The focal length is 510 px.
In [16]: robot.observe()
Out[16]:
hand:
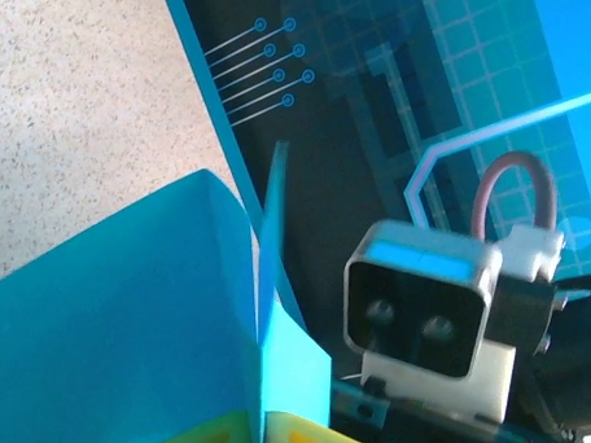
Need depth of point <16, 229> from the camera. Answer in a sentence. The photo places point <16, 229> at a depth of 14.3 inches.
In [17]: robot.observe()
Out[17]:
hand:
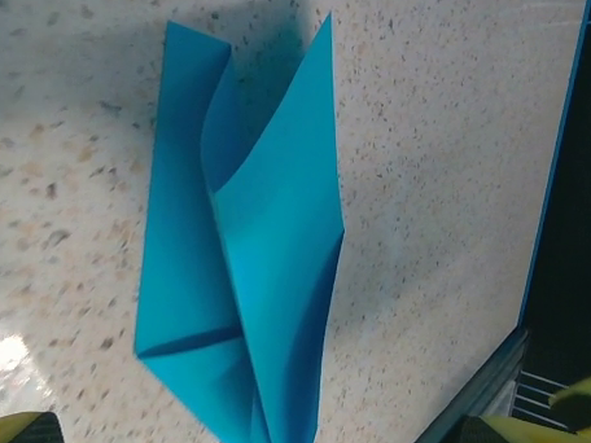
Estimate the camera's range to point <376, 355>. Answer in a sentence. In camera coordinates, point <376, 355> has a depth of 11.7 inches.
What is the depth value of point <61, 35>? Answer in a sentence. Point <61, 35> lies at roughly 4.5 inches from the camera.
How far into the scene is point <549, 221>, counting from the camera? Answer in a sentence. The estimated depth of point <549, 221> from the camera is 25.4 inches.
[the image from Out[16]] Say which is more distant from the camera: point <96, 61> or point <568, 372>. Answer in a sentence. Seen from the camera, of point <96, 61> and point <568, 372> the further one is point <96, 61>.
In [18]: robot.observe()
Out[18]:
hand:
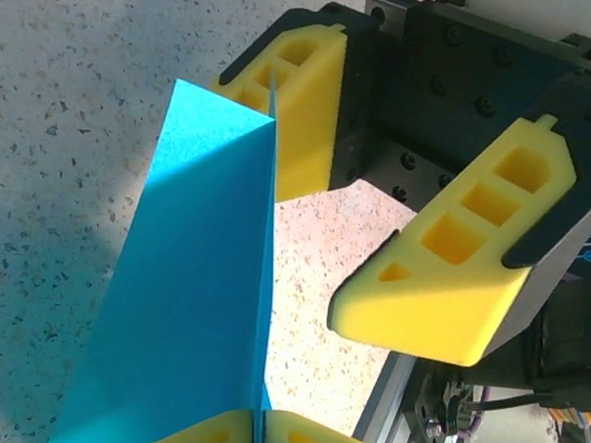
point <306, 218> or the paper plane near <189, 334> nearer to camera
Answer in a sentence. Comparing how far point <306, 218> and the paper plane near <189, 334> are from the camera, the nearer is the paper plane near <189, 334>.
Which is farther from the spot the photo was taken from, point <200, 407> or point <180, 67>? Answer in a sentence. Between point <200, 407> and point <180, 67>, the object deeper in the scene is point <180, 67>.
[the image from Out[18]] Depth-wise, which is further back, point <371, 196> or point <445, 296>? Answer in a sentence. Seen from the camera, of point <371, 196> and point <445, 296> the further one is point <371, 196>.
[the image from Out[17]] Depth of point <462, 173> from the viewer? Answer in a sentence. Relative to the camera, point <462, 173> sits at a depth of 13.8 inches.
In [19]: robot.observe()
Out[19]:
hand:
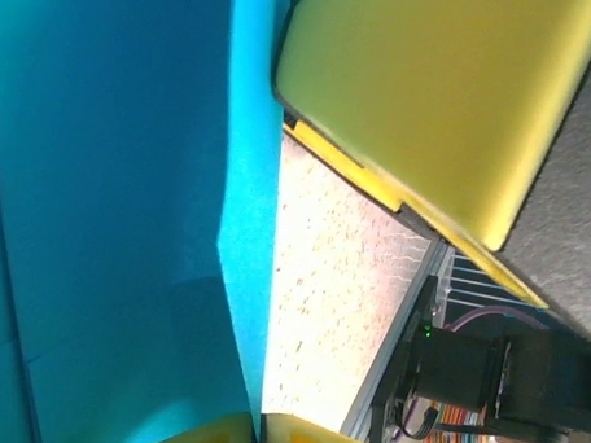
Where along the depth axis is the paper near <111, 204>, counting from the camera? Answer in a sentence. The camera sees the paper near <111, 204> at a depth of 3.1 inches.
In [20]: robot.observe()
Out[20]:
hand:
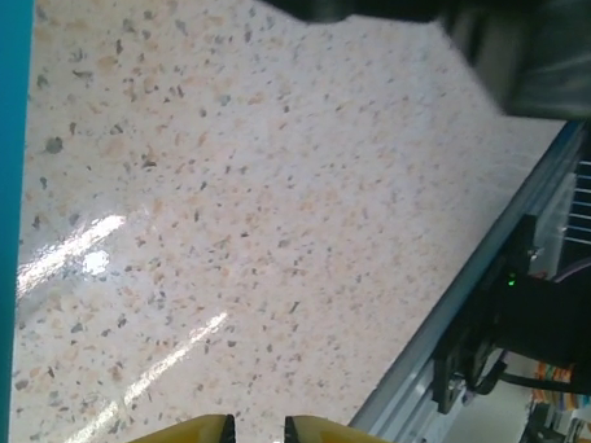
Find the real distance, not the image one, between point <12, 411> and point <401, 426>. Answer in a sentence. Measured in 3D, the distance from point <12, 411> to point <401, 426> is 10.9 inches.
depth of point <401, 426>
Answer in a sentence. The z-distance from the camera to point <401, 426> is 12.9 inches.
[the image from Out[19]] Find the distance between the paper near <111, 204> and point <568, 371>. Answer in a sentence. A straight line from the paper near <111, 204> to point <568, 371> would be 15.3 inches long.
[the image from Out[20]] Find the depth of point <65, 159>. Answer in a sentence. The estimated depth of point <65, 159> from the camera is 4.0 inches.
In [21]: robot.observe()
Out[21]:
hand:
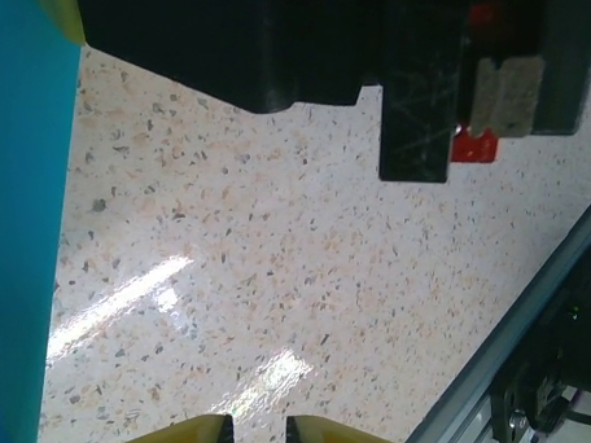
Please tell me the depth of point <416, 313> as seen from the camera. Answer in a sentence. The camera sees point <416, 313> at a depth of 10.0 inches.
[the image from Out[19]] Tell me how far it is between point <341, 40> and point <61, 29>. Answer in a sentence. distance from point <341, 40> to point <61, 29> is roughly 1.5 inches
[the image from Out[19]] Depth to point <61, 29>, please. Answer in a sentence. Seen from the camera, point <61, 29> lies at a depth of 2.6 inches.
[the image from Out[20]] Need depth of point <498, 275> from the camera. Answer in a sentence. The estimated depth of point <498, 275> from the camera is 16.1 inches.
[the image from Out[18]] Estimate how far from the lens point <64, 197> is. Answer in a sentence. Point <64, 197> lies at roughly 6.3 inches from the camera.
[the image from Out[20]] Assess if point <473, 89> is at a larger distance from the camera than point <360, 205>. yes
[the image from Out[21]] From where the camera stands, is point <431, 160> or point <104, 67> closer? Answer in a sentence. Of the two, point <431, 160> and point <104, 67>, the one nearest the camera is point <431, 160>.
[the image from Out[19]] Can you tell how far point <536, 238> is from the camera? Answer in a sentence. The estimated depth of point <536, 238> from the camera is 2.8 inches.
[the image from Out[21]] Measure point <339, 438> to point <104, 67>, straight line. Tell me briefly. Straight-line distance, point <339, 438> to point <104, 67>: 3.9 inches.
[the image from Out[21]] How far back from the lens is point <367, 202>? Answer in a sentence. The depth of point <367, 202> is 8.3 inches.
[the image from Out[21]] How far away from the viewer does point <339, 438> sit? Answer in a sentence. The photo places point <339, 438> at a depth of 3.0 inches.
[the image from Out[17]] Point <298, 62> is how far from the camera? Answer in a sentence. From the lens, point <298, 62> is about 7.4 inches away.
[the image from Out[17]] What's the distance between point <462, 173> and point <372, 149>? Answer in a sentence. The direct distance between point <462, 173> and point <372, 149> works out to 5.2 inches.
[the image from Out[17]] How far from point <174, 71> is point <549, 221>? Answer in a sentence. Going straight from point <549, 221> to point <174, 71> covers 24.1 inches.
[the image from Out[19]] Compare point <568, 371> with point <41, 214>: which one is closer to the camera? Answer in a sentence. Between point <568, 371> and point <41, 214>, the one that comes first in depth is point <41, 214>.
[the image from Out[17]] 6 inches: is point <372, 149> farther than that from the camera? yes
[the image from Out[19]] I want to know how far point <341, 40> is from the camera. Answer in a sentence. From where the picture was taken, point <341, 40> is about 2.8 inches away.
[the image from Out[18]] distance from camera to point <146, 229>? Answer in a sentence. From the look of it, point <146, 229> is 4.4 inches from the camera.
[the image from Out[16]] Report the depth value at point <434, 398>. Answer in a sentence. Along the camera's viewing axis, point <434, 398> is 7.5 inches out.
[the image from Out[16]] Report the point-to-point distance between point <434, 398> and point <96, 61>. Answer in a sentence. Going straight from point <434, 398> to point <96, 61> covers 18.5 inches.
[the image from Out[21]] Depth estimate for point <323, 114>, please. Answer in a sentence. The range from the camera to point <323, 114> is 7.2 inches.
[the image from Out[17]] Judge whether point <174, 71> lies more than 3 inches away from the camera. yes
